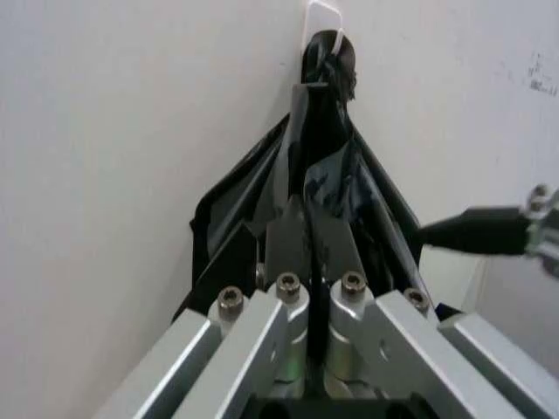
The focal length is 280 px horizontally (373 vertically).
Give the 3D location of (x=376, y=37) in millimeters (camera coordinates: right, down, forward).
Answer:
(134, -180, 385)

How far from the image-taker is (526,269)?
55.8 cm

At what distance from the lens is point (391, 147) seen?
43.4 cm

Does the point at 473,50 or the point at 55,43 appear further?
the point at 473,50

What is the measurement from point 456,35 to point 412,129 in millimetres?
141

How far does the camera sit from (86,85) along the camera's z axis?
25.1cm

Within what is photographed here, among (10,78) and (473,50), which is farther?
(473,50)

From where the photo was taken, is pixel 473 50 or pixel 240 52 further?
pixel 473 50

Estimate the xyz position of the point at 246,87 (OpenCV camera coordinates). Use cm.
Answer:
(-3.6, -10.5, 31.8)

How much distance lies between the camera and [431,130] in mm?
469

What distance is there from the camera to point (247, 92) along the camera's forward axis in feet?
1.047

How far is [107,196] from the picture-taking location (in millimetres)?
274

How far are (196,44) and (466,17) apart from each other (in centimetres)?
44.6

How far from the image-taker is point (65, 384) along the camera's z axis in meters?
0.287

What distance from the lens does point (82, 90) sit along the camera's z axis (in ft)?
0.821

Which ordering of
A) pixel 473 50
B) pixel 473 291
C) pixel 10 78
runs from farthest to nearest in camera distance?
pixel 473 291
pixel 473 50
pixel 10 78

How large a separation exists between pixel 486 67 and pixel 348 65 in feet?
1.188

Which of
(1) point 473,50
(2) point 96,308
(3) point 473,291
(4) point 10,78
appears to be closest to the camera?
(4) point 10,78

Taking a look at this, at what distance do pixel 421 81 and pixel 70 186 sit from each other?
0.474 m

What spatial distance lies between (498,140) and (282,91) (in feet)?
1.613

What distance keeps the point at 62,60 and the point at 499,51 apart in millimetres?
665

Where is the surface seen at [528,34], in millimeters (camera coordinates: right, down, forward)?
(487, -259, 546)

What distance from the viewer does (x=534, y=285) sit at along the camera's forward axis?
1.794 ft
